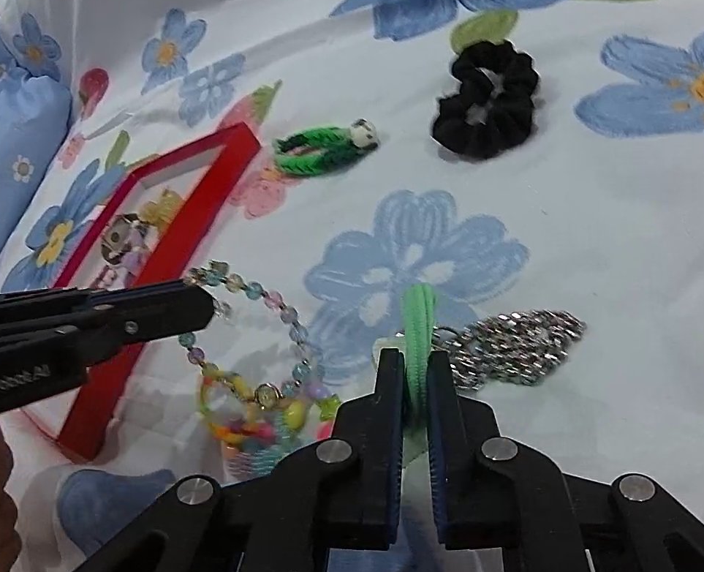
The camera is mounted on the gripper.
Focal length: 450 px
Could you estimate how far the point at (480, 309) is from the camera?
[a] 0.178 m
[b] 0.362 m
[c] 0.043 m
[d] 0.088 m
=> a
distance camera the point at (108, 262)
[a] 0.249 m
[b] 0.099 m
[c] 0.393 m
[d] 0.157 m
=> c
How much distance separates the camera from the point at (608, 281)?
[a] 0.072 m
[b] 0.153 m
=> b
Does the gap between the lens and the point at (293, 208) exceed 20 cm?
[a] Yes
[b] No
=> a
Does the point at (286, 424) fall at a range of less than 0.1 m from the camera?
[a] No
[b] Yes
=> a
